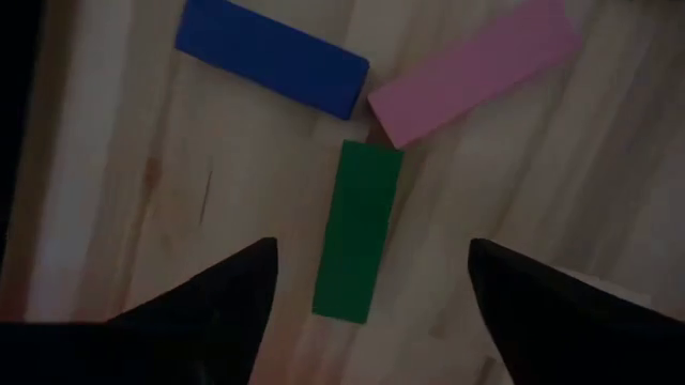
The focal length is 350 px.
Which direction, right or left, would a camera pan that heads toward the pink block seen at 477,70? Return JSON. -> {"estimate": "right"}
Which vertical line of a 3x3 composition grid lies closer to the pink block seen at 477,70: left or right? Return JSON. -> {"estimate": "right"}
